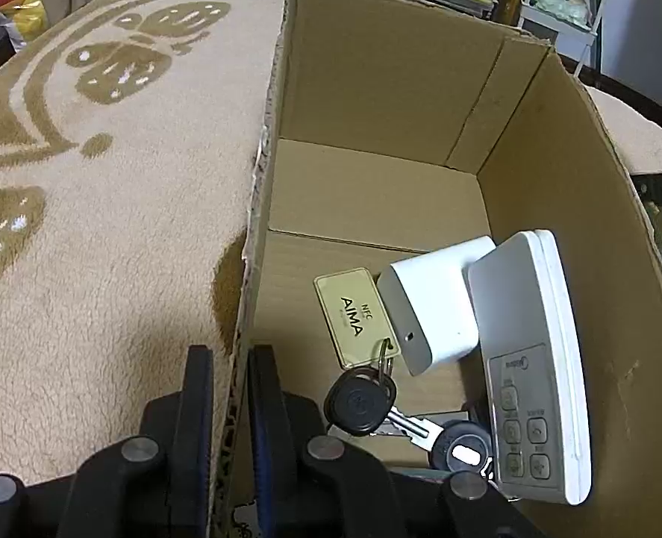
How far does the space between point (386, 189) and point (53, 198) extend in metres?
0.20

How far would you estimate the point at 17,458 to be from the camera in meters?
0.16

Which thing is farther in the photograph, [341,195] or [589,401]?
[341,195]

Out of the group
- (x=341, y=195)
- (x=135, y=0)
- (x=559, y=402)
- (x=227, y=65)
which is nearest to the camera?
(x=559, y=402)

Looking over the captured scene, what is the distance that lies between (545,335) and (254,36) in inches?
13.33

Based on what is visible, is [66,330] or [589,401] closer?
[589,401]

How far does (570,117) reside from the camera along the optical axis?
7.70 inches

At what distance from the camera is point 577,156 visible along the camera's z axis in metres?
0.19

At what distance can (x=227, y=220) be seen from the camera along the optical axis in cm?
24.7

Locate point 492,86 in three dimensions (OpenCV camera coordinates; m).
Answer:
(0.095, -0.098, 0.233)

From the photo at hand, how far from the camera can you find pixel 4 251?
0.710 feet

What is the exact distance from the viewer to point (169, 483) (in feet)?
0.23

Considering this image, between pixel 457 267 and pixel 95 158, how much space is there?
227 millimetres

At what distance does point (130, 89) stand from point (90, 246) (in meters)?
0.15

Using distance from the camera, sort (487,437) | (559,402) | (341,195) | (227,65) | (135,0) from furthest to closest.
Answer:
(135,0)
(227,65)
(341,195)
(487,437)
(559,402)

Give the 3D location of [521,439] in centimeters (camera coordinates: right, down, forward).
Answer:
(8.2, 7.0, 17.1)

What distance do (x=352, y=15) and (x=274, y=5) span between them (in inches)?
10.15

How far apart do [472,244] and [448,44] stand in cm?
10.2

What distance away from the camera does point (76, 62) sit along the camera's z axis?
33.1 centimetres

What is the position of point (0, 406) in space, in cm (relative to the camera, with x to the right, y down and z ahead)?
(-15.1, 6.9, 17.0)

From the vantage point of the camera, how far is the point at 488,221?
0.28 meters

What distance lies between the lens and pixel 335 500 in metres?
0.07
